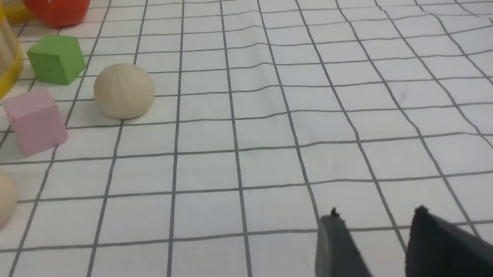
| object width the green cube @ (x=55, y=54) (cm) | 4.8 |
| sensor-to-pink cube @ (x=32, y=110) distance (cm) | 30.2 |
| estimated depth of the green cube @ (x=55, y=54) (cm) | 37.0 |
